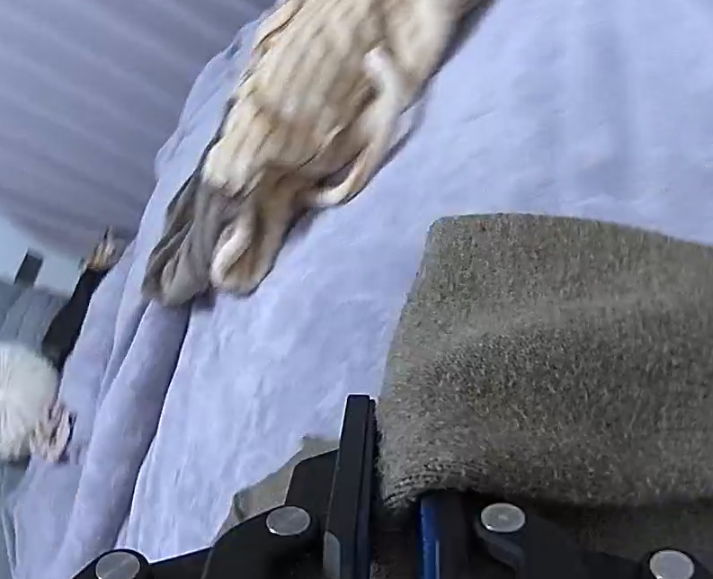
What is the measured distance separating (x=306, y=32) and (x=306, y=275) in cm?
22.6

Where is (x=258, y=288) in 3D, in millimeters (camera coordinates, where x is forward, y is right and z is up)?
(597, -108, 1)

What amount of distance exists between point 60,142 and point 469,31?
5.936 ft

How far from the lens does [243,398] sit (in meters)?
0.524

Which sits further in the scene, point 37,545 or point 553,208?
point 37,545

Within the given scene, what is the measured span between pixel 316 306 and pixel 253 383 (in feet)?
0.373

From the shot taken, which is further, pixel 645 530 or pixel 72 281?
pixel 72 281

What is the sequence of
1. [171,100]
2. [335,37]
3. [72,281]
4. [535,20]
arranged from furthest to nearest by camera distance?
[72,281] > [171,100] > [335,37] > [535,20]

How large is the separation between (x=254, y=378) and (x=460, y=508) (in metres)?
0.447

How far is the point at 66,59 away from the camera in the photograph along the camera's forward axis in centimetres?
153.2

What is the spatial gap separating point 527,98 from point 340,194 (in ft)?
0.709

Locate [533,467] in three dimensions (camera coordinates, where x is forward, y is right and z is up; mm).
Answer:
(88, 30, -31)

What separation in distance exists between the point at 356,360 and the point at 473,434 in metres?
0.300

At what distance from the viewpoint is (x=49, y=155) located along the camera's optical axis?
70.74 inches

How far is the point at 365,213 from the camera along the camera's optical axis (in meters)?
0.451

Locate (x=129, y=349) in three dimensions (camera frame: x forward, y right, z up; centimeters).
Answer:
(79.4, -35.0, -9.4)

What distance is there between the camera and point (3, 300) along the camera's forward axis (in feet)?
5.343

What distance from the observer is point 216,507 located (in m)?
0.504

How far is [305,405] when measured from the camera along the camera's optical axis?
16.72 inches

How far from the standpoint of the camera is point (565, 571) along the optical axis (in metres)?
0.063

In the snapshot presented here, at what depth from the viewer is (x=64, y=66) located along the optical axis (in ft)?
5.082

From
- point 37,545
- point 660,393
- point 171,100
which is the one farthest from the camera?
point 171,100

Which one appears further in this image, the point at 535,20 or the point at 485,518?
the point at 535,20
